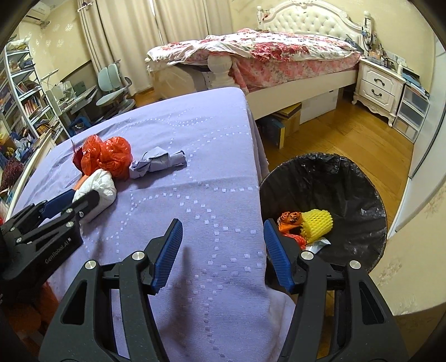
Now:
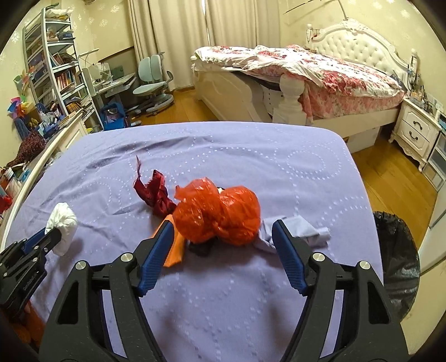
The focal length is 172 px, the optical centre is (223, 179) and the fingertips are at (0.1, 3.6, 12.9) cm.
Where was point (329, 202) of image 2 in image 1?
[199, 136]
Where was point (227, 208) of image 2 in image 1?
[102, 148]
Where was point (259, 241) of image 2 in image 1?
[130, 171]
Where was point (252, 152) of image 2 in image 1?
[153, 120]
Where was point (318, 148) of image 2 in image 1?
[208, 102]
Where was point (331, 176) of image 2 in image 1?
[209, 118]
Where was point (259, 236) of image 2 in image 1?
[129, 167]
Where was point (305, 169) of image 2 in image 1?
[188, 119]
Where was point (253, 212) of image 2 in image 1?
[119, 149]
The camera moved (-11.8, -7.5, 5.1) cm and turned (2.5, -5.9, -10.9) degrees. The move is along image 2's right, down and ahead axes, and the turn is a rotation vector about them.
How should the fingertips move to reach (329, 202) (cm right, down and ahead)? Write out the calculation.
In image 1: (199, 136)
Lens distortion: too large to triangulate
Depth by eye ≈ 16.8 cm
Right of the camera ≈ 12.0 cm
Down from the camera ≈ 2.5 cm
Offset = (right, down, depth) - fingertips = (12.0, 2.5, 16.8) - (0.1, 3.6, 12.9) = (11.9, -1.1, 3.9) cm
Is that point where the fingertips would close? no
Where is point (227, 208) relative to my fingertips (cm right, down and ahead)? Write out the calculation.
In image 1: (102, 148)
Lens distortion: too large to triangulate
Depth by eye ≈ 12.8 cm
Right of the camera = (x - centre x) · depth / focal length = (227 - 223) · 12.8 / 172 = 0.3 cm
Down from the camera = (y - centre y) · depth / focal length = (208 - 179) · 12.8 / 172 = 2.2 cm
Offset = (right, down, depth) - fingertips = (0.3, 2.2, 12.8) - (0.1, 3.6, 12.9) = (0.2, -1.4, -0.1) cm
Is that point where the fingertips would close? maybe
